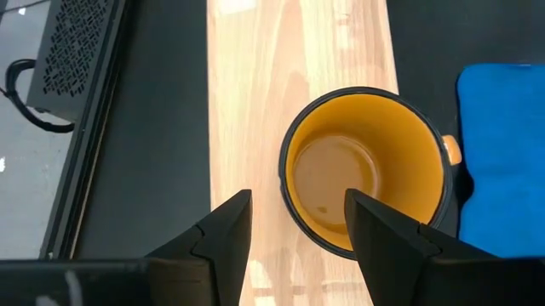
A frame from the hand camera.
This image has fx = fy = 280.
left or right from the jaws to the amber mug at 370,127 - Right
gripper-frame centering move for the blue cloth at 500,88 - Right: 24.5 cm, up: 2.1 cm
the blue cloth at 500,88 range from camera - 31.0 cm
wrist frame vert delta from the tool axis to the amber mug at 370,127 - Up: 0.5 cm
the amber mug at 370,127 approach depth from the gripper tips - 10.7 cm
